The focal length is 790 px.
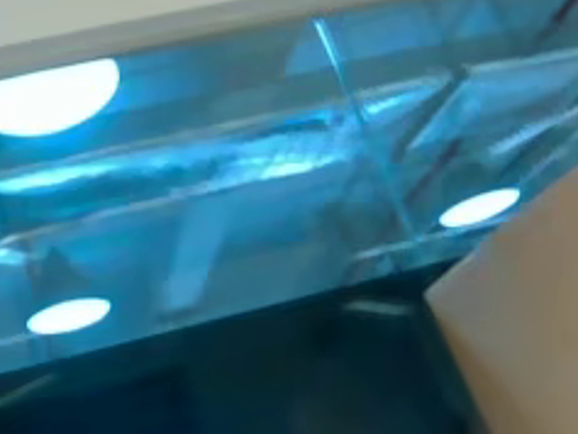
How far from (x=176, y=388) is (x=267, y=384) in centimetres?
16.0

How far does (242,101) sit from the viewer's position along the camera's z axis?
175.4cm

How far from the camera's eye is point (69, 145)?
1627mm

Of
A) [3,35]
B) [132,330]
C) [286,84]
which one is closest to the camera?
[3,35]

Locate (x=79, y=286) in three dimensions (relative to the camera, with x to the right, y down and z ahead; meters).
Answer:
(-0.416, 0.138, 1.528)

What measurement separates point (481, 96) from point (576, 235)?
1095 millimetres

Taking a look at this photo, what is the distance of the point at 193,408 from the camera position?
53.91 inches

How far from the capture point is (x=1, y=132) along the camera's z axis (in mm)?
1491

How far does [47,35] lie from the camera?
1290 mm

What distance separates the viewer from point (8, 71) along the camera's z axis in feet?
4.19

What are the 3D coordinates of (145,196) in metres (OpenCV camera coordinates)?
(-0.307, -0.044, 1.662)

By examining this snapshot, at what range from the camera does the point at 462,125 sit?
1919 mm

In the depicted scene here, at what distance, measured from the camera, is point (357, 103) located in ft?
5.99

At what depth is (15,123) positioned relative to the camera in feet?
4.80

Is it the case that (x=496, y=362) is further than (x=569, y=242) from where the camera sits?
Yes

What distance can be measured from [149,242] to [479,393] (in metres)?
0.75

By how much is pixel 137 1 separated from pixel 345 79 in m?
0.61

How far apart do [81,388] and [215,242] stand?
0.43 metres

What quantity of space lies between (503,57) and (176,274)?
35.23 inches

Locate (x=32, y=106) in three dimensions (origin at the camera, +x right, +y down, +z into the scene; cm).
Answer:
(-48.8, -21.4, 146.1)

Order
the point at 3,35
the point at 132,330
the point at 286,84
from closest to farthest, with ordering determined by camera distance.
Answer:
the point at 3,35 < the point at 132,330 < the point at 286,84

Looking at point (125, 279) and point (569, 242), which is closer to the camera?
point (569, 242)
